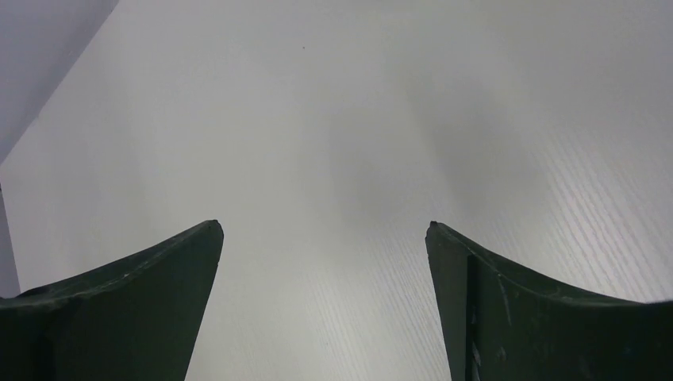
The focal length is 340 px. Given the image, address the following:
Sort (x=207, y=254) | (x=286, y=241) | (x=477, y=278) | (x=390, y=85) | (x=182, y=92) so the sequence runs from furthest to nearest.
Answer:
1. (x=182, y=92)
2. (x=286, y=241)
3. (x=390, y=85)
4. (x=207, y=254)
5. (x=477, y=278)

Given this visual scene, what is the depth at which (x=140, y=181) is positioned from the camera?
47.2 centimetres

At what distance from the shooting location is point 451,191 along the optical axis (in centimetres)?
26.4

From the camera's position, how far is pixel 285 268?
1.129 ft

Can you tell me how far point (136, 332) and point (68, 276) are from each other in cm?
64.8

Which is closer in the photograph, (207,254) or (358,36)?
(207,254)

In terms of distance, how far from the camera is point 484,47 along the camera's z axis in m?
0.253

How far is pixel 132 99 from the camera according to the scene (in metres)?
0.482

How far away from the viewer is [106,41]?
1.714 feet

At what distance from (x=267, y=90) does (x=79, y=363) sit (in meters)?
0.319

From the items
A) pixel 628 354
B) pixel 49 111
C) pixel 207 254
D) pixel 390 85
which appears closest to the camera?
pixel 628 354

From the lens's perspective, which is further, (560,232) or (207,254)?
(560,232)

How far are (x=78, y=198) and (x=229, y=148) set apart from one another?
1.181 feet

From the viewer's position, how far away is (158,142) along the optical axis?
0.451 metres

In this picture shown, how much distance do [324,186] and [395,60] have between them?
12.6cm

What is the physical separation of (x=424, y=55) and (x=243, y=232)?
252 mm

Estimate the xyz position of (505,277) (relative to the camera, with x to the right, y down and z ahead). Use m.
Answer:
(0.042, 0.022, 0.083)

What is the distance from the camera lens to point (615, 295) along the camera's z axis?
214mm

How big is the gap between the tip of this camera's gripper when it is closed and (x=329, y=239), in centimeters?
17.1

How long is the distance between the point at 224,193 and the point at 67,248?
401 mm

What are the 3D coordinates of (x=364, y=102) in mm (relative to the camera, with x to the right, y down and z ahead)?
(28, -76, 301)

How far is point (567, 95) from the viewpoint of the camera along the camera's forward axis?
8.92 inches

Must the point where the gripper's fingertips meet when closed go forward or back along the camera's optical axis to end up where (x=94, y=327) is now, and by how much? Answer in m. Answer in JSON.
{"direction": "back", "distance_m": 0.077}

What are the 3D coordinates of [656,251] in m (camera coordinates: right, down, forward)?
(0.196, 0.038, 0.204)

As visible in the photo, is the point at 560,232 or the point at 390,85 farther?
the point at 390,85

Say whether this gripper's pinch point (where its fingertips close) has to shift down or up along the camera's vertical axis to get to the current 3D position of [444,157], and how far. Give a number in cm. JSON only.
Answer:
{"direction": "up", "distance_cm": 4.2}

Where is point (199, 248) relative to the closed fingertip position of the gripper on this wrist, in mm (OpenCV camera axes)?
(-43, 4, -24)
